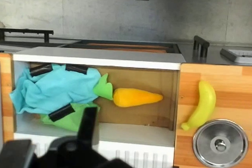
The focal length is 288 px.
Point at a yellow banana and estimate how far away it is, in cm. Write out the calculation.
Pixel: (203, 106)
Edge pixels: (192, 129), (211, 85)
Span in pixels = √((211 - 192)² + (129 - 85)²) = 48 px
Physical span ≈ 8.9 cm
Distance from the camera = focal length × physical span / span in pixels = 288 × 8.9 / 48 = 53.4 cm
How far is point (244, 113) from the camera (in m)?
0.53
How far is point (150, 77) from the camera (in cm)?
64.0
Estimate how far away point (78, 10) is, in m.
1.16
